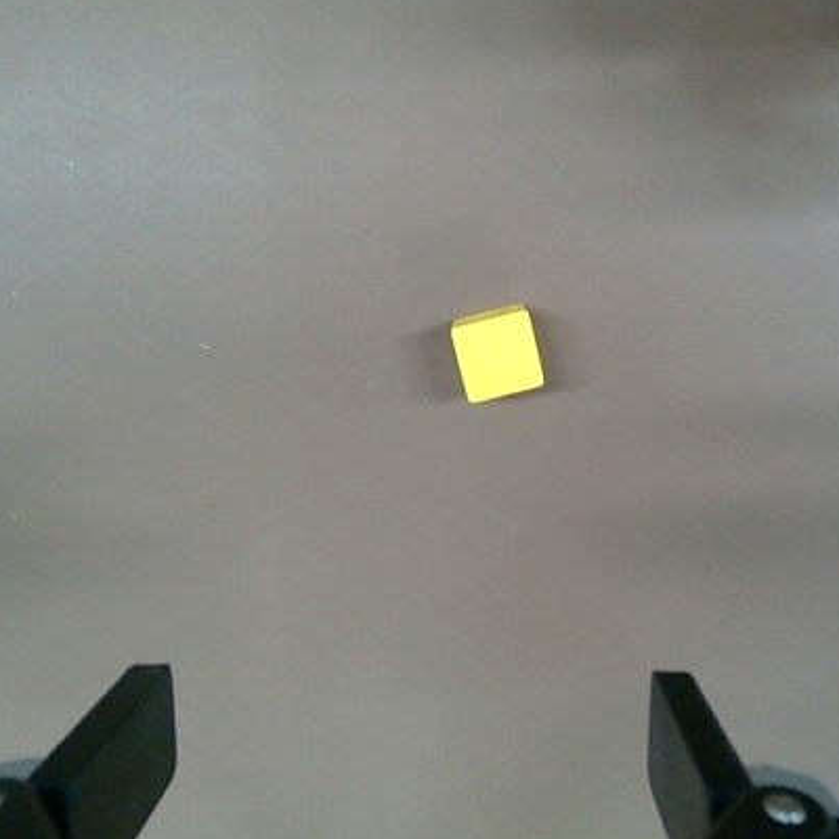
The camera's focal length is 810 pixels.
[INFO] jaw alignment to the block located at (x=493, y=340) (cm): right 2.7 / up 5.4
[INFO] approach-axis distance from the fingertips to the block located at (x=493, y=340) (cm): 34.9
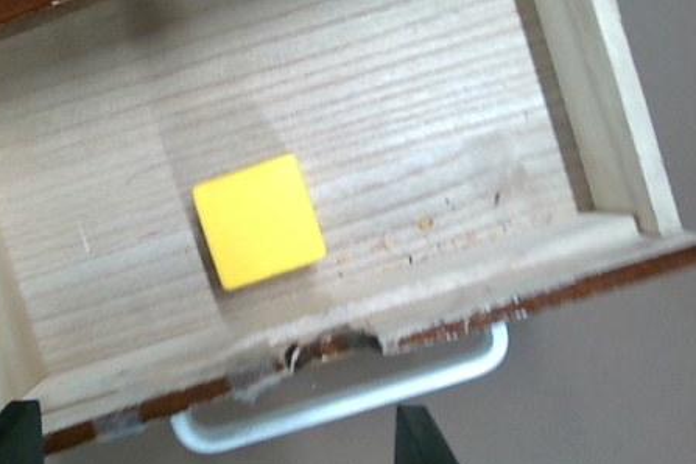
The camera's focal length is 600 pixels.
[INFO] jaw alignment to the block located at (x=257, y=220) (cm): right 0.9 / up 3.8
[INFO] approach-axis distance from the fingertips to the block located at (x=257, y=220) (cm): 10.9
